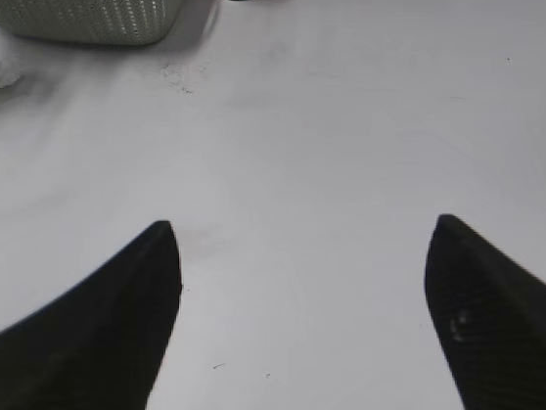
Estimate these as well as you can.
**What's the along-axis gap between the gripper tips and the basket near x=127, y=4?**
354mm

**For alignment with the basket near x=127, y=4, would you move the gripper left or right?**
left

